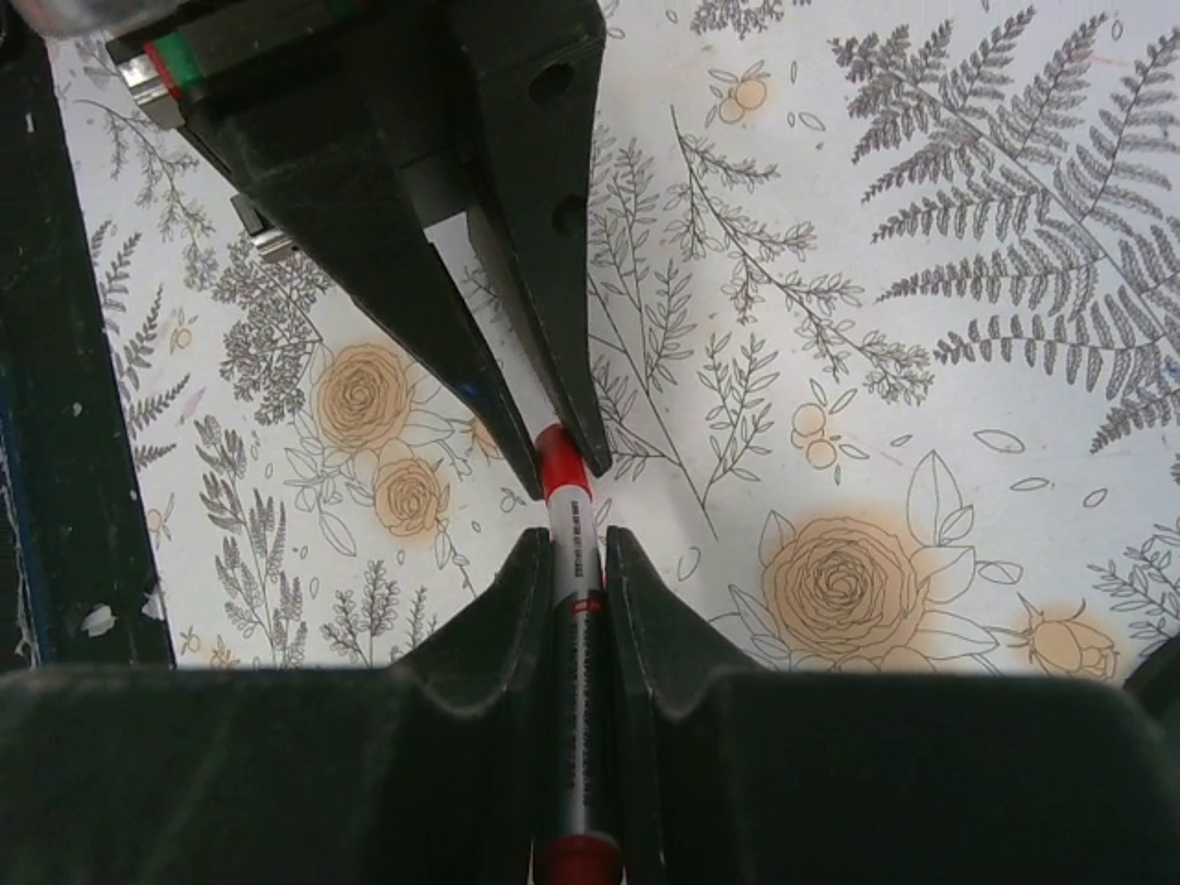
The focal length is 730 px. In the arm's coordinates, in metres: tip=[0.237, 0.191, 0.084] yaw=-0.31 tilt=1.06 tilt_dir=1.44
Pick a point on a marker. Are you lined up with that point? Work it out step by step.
Marker: pixel (576, 852)
Where the gripper would land if it went straight down: (584, 543)
Error right in the picture ≈ 0.017 m
Error up in the picture ≈ -0.040 m
Picture right, in the arm's axes = (cos(yaw), sin(yaw)) = (cos(-0.31), sin(-0.31)) = (0.952, -0.305)
Picture up, in the arm's axes = (-sin(yaw), cos(yaw)) = (0.305, 0.952)
Move = error right · picture right + error up · picture up = 0.017 · (0.952, -0.305) + (-0.040) · (0.305, 0.952) = (0.004, -0.043) m
Target = tip + move = (0.237, 0.191) + (0.004, -0.043) = (0.241, 0.148) m
Distance to move = √(0.004² + (-0.043)²) = 0.043 m
Lined up (within 0.02 m)? 0.043 ≥ 0.02, so no
